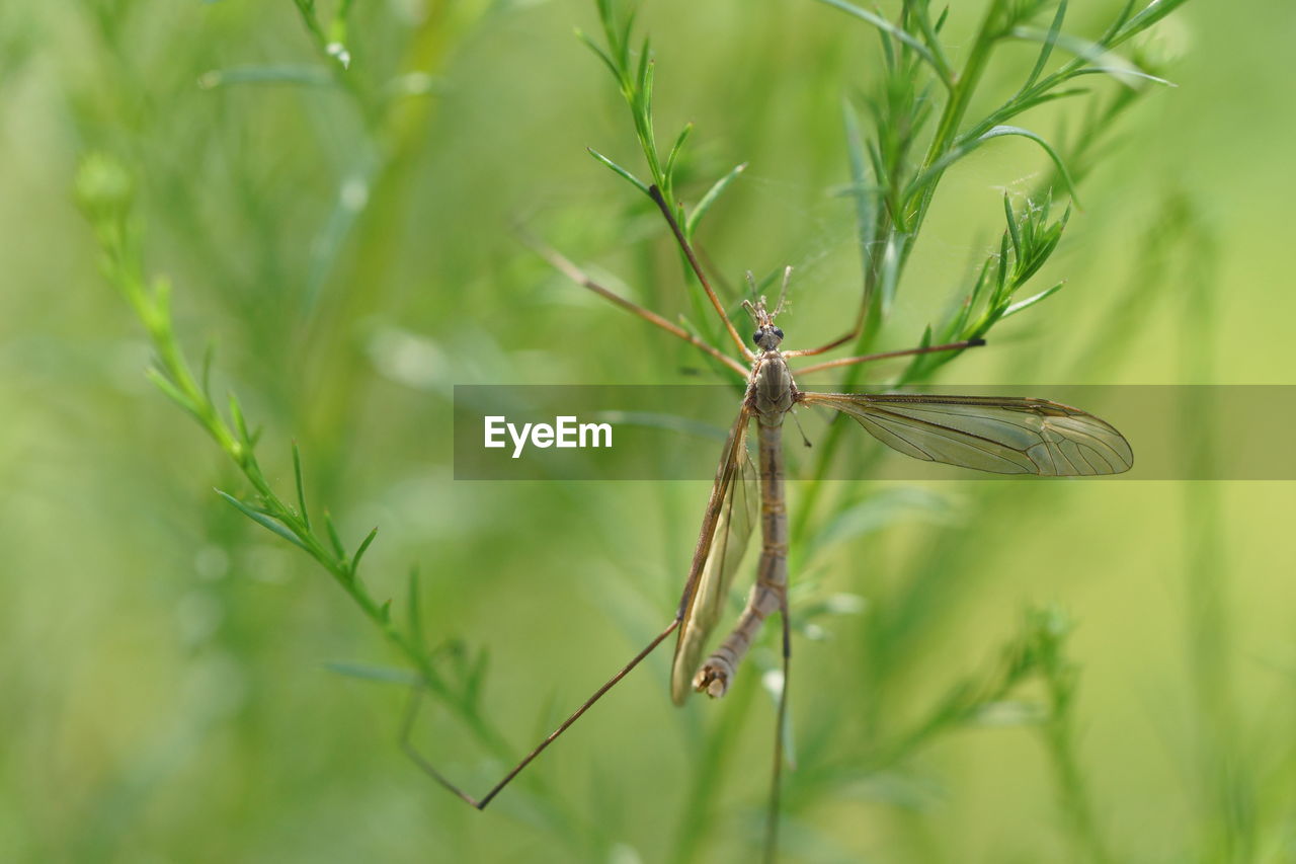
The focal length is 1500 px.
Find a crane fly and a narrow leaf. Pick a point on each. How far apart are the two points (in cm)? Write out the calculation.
Crane fly: at (740, 508), depth ≈ 10.7 cm
Narrow leaf: at (267, 77), depth ≈ 9.9 cm
Offset across the image ≈ 4.3 cm
Depth offset = 10.7 - 9.9 = 0.8 cm
Straight-line distance = sqrt(offset across the image^2 + depth offset^2) = sqrt(4.3^2 + 0.8^2) = 4.4 cm
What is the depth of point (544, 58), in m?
0.155
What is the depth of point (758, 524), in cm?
10.8
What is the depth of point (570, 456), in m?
0.130
